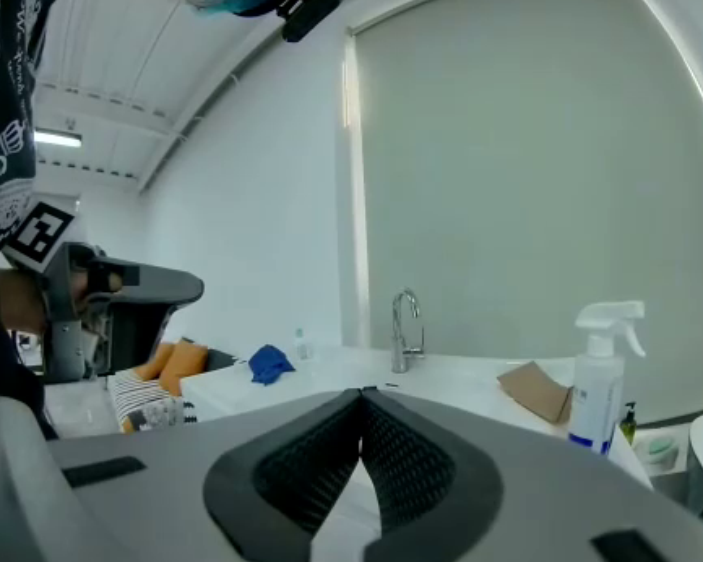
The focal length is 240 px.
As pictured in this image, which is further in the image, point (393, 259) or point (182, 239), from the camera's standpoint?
point (182, 239)

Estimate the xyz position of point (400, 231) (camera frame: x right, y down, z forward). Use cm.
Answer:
(20.0, -20.3, 96.7)

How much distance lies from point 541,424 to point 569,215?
66.8 cm

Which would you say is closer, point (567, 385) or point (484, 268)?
point (567, 385)

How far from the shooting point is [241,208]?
135.4 centimetres

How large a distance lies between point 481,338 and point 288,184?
3.531 ft

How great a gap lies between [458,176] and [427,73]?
551mm

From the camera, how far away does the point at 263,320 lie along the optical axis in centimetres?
121.2

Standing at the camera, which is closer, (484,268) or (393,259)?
(484,268)

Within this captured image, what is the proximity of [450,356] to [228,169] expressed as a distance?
1.716m

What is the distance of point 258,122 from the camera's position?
1.294 metres

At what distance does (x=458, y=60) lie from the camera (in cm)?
77.7

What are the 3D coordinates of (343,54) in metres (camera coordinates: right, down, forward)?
(-0.059, -1.243, 1.031)

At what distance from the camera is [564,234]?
24.85 inches

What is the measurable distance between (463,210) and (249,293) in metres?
1.134

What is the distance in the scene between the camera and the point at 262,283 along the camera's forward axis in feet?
3.990

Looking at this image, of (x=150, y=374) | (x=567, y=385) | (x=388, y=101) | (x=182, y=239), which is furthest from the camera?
(x=182, y=239)

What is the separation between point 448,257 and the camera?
858 millimetres

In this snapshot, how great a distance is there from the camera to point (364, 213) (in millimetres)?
1063

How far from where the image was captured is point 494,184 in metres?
0.753

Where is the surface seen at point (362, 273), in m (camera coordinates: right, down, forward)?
(0.049, -0.031, 1.051)

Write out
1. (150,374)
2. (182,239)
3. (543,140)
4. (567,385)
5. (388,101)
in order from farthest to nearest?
(182,239), (150,374), (388,101), (543,140), (567,385)

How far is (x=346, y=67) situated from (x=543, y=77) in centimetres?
97.5
